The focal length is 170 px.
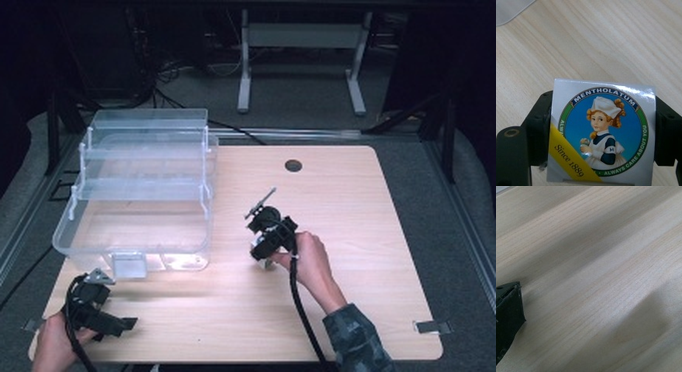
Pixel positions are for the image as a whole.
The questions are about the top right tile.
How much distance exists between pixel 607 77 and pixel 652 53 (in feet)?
0.166

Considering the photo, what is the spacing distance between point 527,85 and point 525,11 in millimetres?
75

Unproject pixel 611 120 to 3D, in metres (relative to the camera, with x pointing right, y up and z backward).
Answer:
(0.010, -0.012, -0.077)

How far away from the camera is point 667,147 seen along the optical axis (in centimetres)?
7.6

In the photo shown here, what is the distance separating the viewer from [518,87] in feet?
0.511

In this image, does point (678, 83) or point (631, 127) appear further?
point (678, 83)

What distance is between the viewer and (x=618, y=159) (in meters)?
0.075

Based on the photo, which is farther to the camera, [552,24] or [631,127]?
[552,24]

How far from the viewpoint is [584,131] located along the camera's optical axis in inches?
2.97

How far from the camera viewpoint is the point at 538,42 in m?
0.161

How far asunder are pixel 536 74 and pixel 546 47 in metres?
0.027

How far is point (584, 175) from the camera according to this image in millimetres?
74

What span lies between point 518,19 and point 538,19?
0.78 inches

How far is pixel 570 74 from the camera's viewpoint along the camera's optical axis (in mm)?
160

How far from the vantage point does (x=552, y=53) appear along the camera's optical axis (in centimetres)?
16.1

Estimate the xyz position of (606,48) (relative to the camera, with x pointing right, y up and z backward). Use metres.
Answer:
(0.017, 0.043, -0.165)
